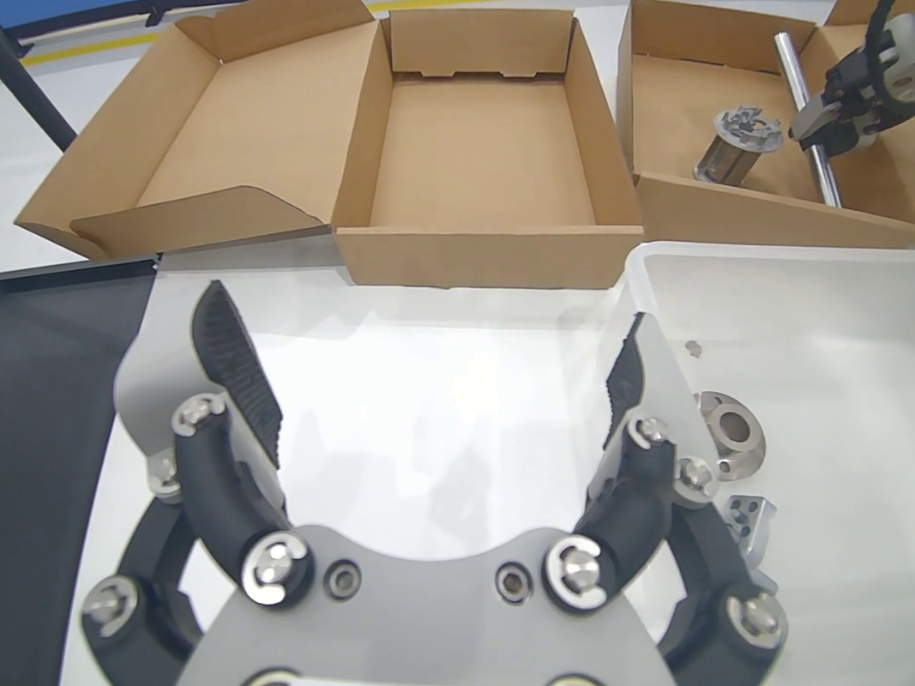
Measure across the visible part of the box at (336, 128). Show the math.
Physical span ≈ 45.7 cm
Edge pixels: (102, 107), (620, 154)
Span in the image = sqrt((620 - 102)^2 + (154 - 107)^2) = 520 px
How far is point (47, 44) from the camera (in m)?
1.506
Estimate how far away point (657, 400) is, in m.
0.093
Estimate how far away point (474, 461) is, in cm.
26.1
